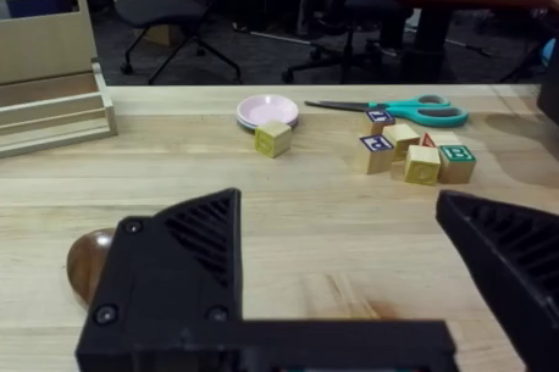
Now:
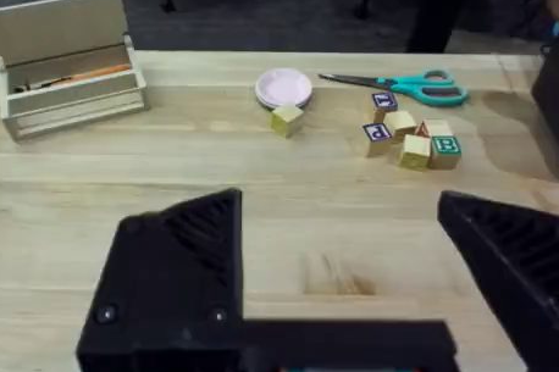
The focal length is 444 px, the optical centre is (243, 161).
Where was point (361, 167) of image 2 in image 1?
[363, 183]
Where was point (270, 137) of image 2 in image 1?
[254, 157]
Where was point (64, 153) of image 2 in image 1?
[9, 177]
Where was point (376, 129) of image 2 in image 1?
[375, 141]
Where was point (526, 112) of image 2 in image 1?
[535, 131]
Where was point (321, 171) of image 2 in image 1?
[316, 188]
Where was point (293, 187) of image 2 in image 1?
[284, 204]
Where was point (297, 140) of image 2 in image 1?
[285, 160]
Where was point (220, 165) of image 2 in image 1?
[196, 185]
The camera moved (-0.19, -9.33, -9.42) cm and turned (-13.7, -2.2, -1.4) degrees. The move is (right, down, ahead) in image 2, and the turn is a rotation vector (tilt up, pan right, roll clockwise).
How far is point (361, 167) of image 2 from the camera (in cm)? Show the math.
In image 1: (363, 183)
Lens distortion: small
Without the rotation = (363, 183) rotated by (13.7, 2.2, 1.4) degrees = (384, 79)
Parallax in y = 79 - 167 = -88 px
Pixels from centre = 79 - 161 = -82 px
Depth = (focal length * move down - pixels from centre * move ahead) / parallax = (444 * (-9.33) - (-82) * (-9.42)) / (-88) = (-4142.52 - 772.44) / (-88) = -4914.96 / (-88) = 55.9 cm
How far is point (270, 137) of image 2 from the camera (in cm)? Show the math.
In image 1: (254, 157)
Lens distortion: small
Without the rotation = (254, 157) rotated by (13.7, 2.2, 1.4) degrees = (273, 49)
Parallax in y = 49 - 137 = -88 px
Pixels from centre = 49 - 161 = -112 px
Depth = (focal length * move down - pixels from centre * move ahead) / parallax = (444 * (-9.33) - (-112) * (-9.42)) / (-88) = (-4142.52 - 1055.04) / (-88) = -5197.56 / (-88) = 59.1 cm
